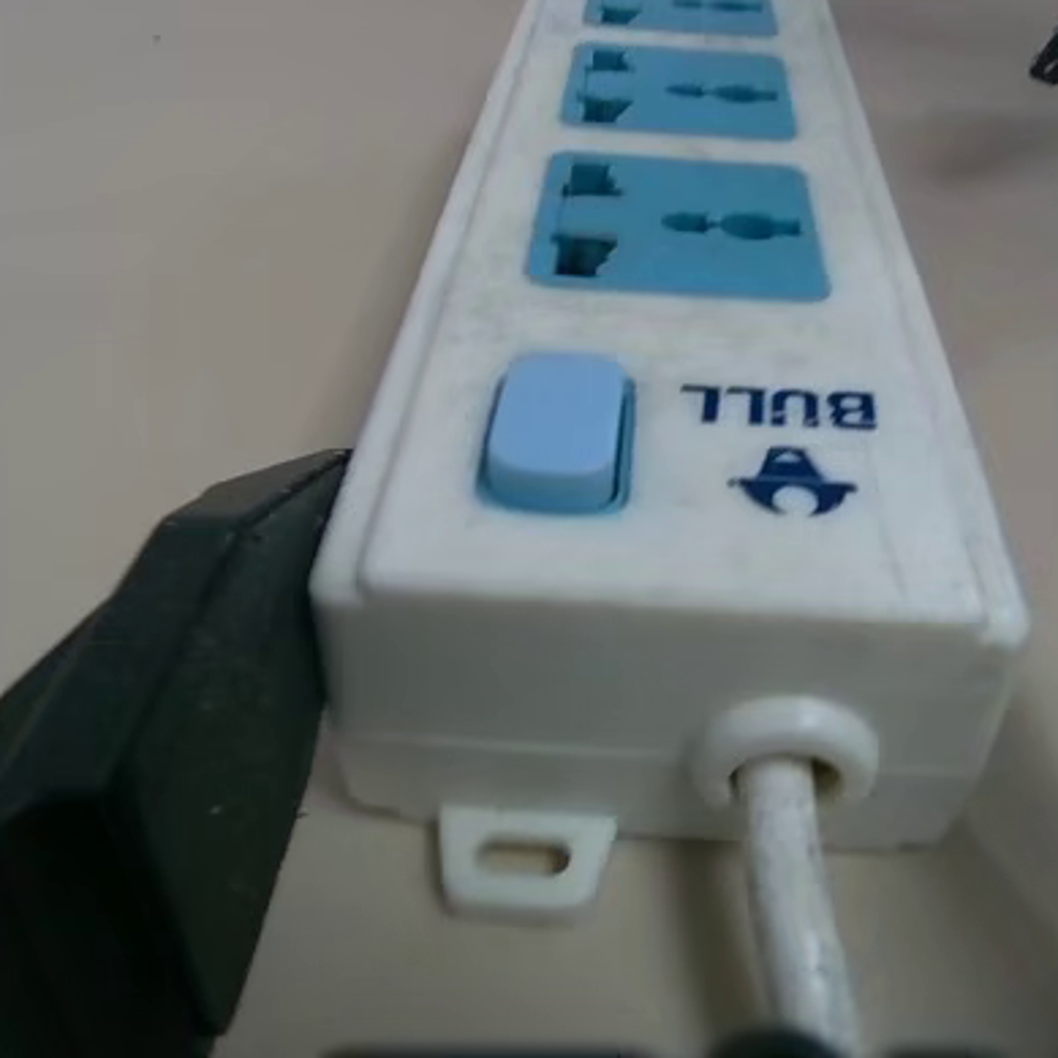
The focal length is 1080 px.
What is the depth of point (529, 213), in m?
0.134
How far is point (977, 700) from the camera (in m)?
0.091
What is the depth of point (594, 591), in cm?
8.6
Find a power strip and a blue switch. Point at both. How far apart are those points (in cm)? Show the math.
Power strip: pixel (662, 534), depth ≈ 9.1 cm
Blue switch: pixel (558, 420), depth ≈ 9.7 cm
Offset across the image ≈ 1.3 cm
Depth offset = 9.7 − 9.1 = 0.6 cm
Distance = √(offset across the image² + depth offset²) = √(1.3² + 0.6²) = 1.4 cm
